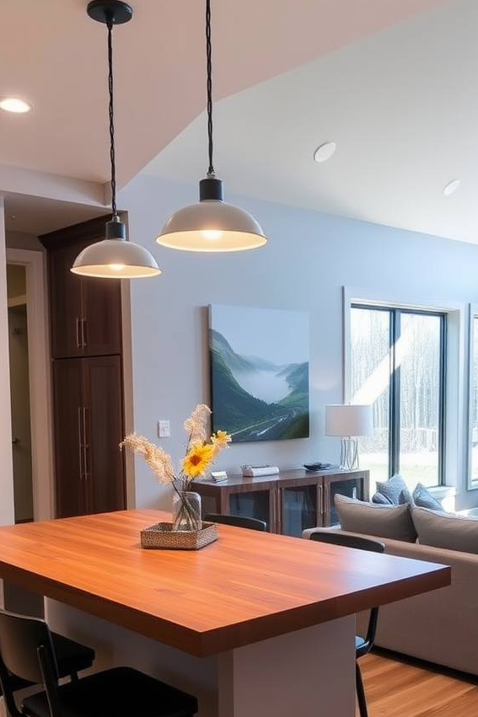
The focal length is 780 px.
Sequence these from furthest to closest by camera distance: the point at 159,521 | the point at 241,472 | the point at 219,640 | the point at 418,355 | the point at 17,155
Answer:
1. the point at 418,355
2. the point at 241,472
3. the point at 17,155
4. the point at 159,521
5. the point at 219,640

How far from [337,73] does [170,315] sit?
191 cm

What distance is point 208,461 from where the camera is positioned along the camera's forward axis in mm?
2446

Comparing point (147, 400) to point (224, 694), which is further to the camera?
point (147, 400)

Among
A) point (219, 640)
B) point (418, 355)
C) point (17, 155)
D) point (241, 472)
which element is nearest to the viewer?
point (219, 640)

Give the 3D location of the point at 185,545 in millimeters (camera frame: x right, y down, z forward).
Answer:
(-169, 600, 2456)

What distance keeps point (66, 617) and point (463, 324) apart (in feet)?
19.5

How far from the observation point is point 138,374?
5.28 meters

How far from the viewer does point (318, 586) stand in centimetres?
187

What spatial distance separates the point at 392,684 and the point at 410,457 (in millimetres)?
3951

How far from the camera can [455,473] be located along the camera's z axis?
25.1ft

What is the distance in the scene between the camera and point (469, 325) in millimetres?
7890

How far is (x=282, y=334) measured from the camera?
6064 millimetres

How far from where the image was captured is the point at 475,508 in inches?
311

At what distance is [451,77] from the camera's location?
5.59 metres

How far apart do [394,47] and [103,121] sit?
6.72 ft

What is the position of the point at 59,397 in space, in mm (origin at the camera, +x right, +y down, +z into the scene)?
(-1347, 306, 5992)

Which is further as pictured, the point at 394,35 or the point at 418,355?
the point at 418,355

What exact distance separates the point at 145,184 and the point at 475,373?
14.0 feet

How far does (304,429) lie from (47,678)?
4.59 m

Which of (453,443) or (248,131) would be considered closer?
(248,131)

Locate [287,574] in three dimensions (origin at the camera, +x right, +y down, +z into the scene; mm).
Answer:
(131, 581, 2040)

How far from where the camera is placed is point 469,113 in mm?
6045
